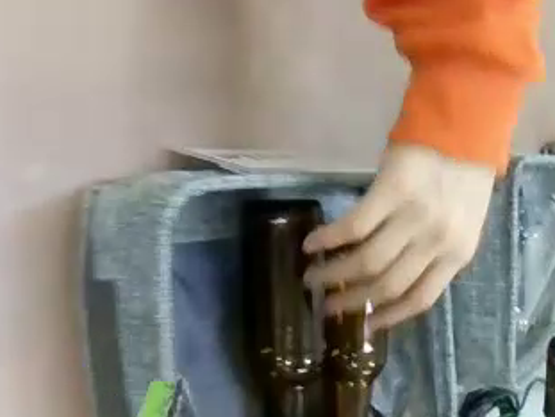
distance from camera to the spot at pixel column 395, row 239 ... 36.4 cm.
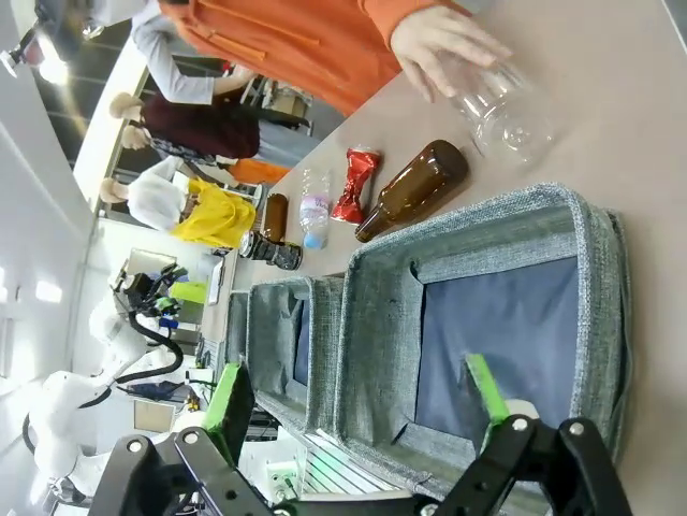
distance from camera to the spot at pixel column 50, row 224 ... 333.7 cm.
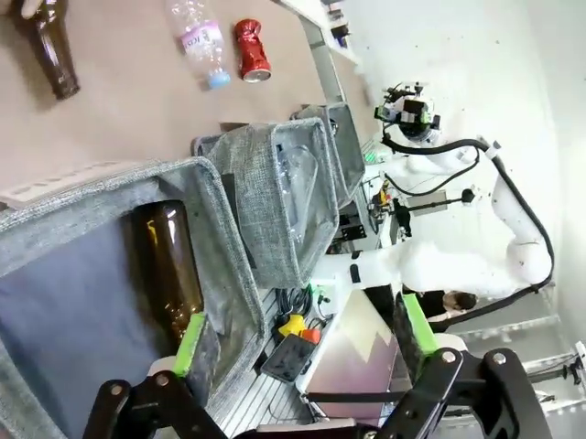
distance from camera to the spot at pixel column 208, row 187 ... 33.6 cm.
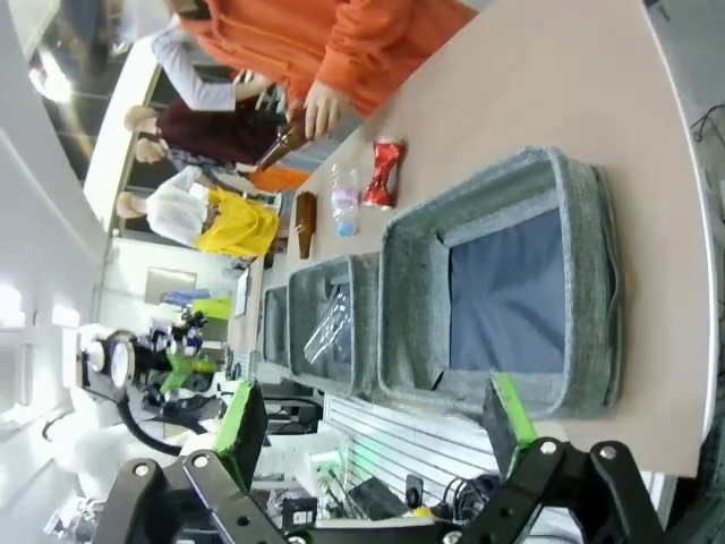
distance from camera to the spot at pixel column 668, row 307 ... 26.2 cm.
